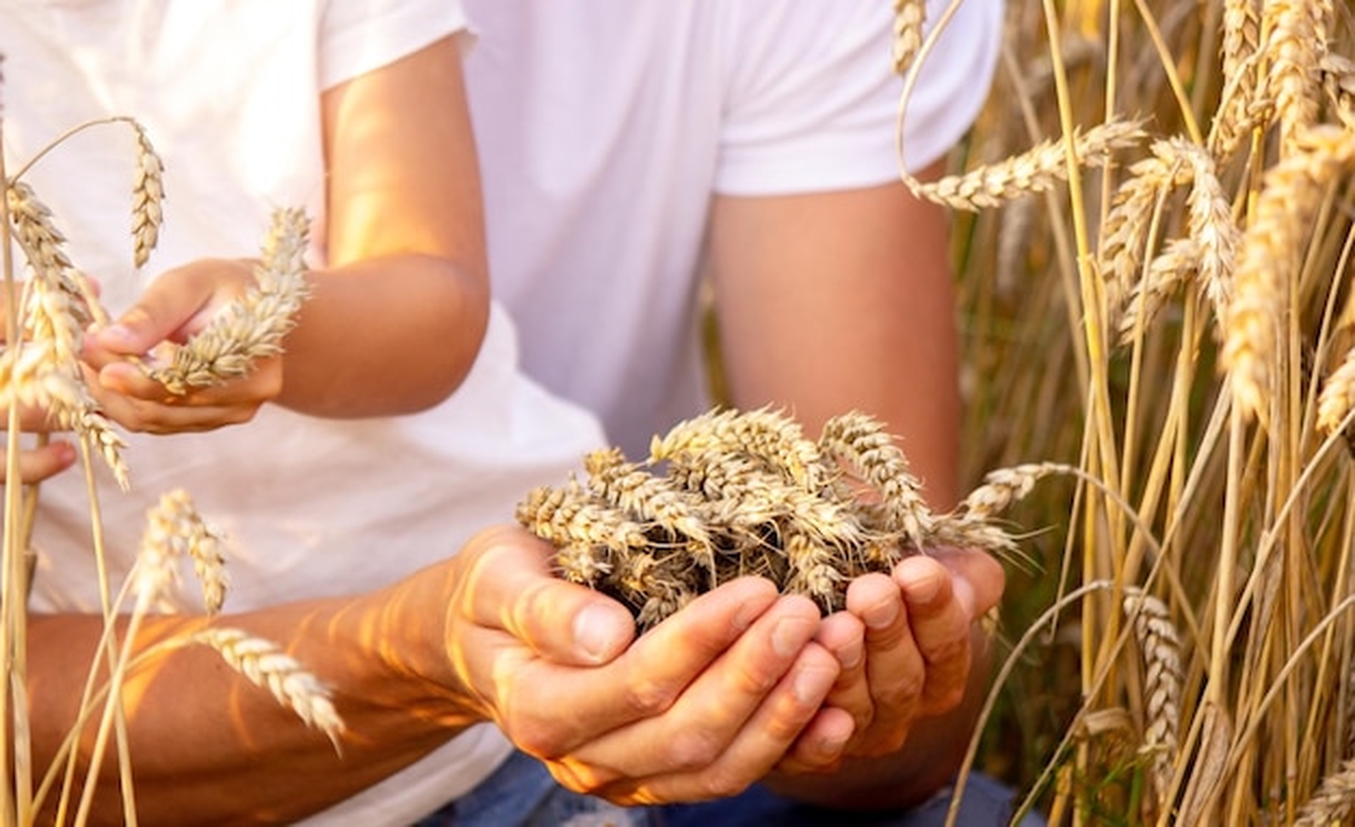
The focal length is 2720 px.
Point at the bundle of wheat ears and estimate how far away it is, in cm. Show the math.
Pixel: (752, 509)
Opposite edges: (522, 522), (1046, 470)
Apparent size = sqrt((1046 - 522)^2 + (522 - 470)^2) = 527 px
True size ≈ 21.0 cm
Distance from the camera = focal length * true size / apparent size = 2720 * 21.0 / 527 = 108.4 cm
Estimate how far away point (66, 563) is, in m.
1.367
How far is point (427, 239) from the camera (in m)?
1.281
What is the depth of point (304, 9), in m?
1.305
